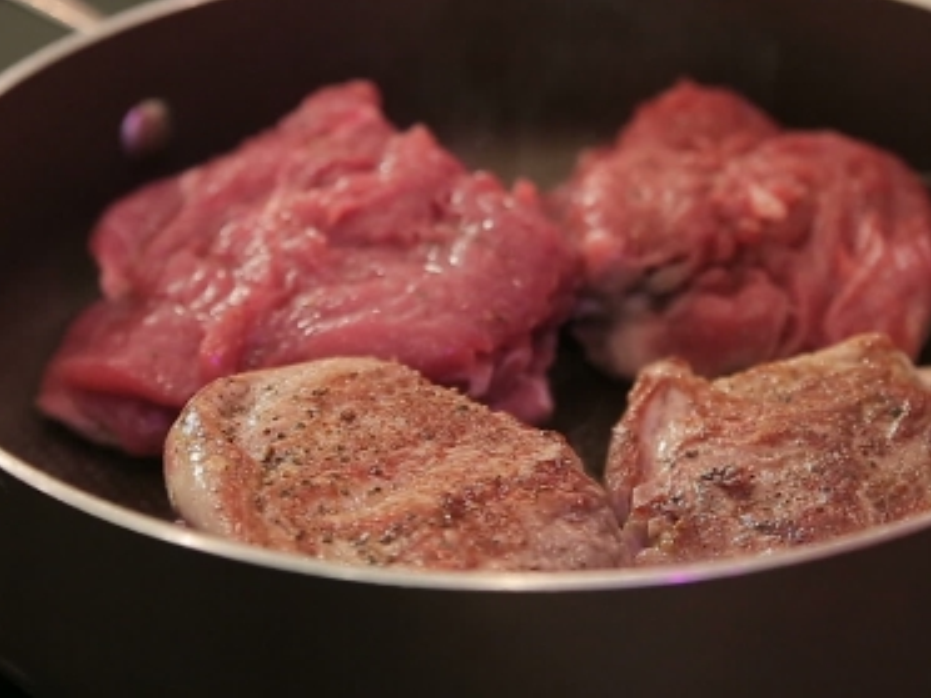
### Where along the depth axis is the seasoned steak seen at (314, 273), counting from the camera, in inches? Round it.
24 in.

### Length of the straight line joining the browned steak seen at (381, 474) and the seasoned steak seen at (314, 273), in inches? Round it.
4 in.

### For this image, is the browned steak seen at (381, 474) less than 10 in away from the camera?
No.

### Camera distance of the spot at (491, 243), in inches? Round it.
24 in.

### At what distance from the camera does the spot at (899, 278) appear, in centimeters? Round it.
62 cm.

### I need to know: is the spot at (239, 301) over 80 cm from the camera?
No.

